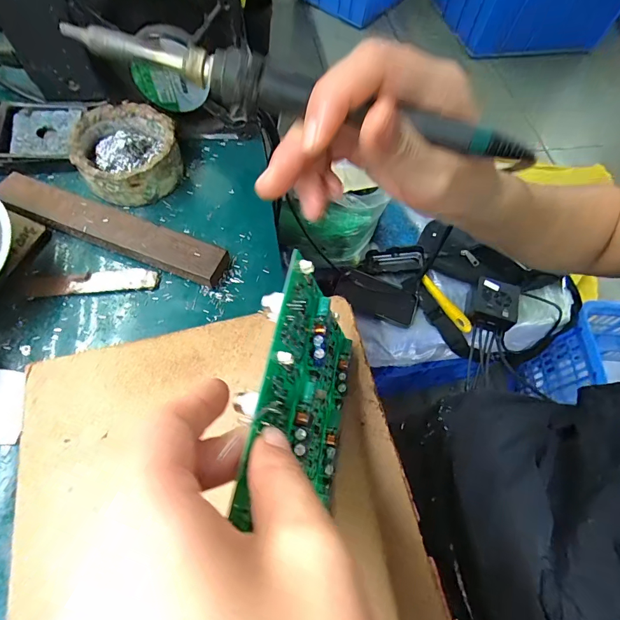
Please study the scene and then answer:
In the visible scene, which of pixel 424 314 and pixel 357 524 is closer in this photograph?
pixel 357 524

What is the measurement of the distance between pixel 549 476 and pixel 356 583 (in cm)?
32.1

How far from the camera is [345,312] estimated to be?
267mm

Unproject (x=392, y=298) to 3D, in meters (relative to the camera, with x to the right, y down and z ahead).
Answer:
(0.152, -0.022, 0.694)

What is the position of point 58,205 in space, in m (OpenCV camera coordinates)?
(-0.201, -0.084, 0.302)

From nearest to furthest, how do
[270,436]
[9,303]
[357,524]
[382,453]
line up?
[270,436] → [357,524] → [382,453] → [9,303]

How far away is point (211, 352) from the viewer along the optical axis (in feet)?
0.825

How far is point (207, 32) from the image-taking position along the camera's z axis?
0.280m

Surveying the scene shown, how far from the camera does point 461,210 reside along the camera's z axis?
0.650ft

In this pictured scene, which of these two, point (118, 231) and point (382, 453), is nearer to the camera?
point (382, 453)

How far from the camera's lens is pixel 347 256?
65.2 centimetres

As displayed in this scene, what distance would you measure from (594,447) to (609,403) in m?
0.031

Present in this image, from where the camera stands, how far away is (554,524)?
1.015ft

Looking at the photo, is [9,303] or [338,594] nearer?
[338,594]

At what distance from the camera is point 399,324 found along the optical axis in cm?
67.8

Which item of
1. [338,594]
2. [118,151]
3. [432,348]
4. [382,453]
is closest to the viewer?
[338,594]

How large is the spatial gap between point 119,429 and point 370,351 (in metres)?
0.476

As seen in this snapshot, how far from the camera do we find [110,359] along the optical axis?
24.6 centimetres

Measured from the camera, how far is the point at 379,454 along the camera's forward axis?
22.8 centimetres

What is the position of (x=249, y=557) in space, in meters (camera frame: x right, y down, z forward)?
(-0.013, 0.052, 0.080)

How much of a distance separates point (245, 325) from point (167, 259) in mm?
83

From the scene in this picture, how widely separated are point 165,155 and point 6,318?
170mm

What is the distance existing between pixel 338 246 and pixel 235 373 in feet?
1.388
